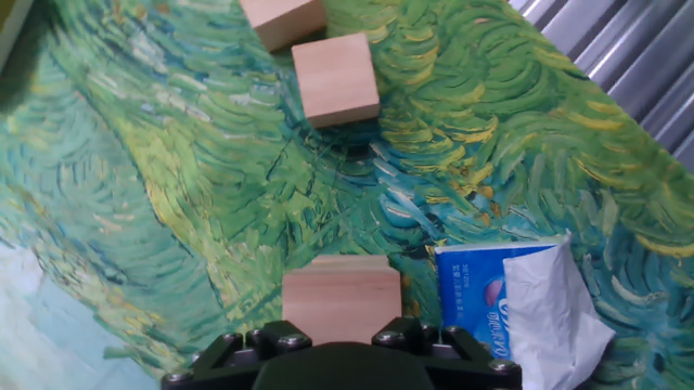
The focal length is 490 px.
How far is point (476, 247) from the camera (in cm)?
39.9
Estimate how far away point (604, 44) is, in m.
0.444
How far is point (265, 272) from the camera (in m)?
0.436
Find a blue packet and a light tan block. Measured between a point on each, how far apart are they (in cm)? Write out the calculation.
Blue packet: at (468, 263), depth ≈ 38.7 cm
Light tan block: at (333, 65), depth ≈ 39.0 cm
Gap across the image ≈ 19.0 cm
Depth gap = 39.0 - 38.7 = 0.3 cm
Distance = √(gap across the image² + depth gap²) = √(19.0² + 0.3²) = 19.0 cm
